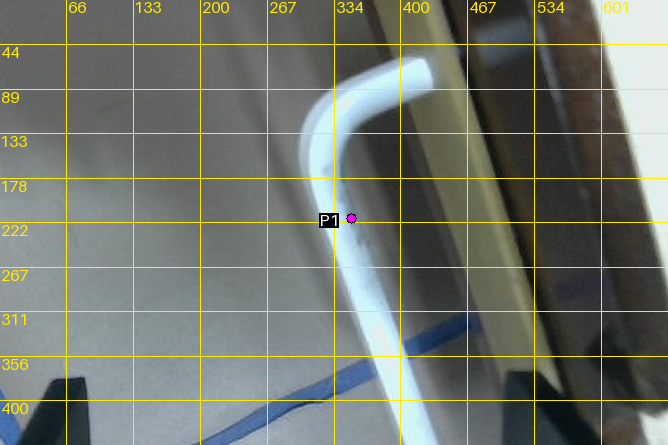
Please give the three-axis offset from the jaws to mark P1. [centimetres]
Right by 1.1 centimeters, up by 4.5 centimeters, back by 1.5 centimeters.
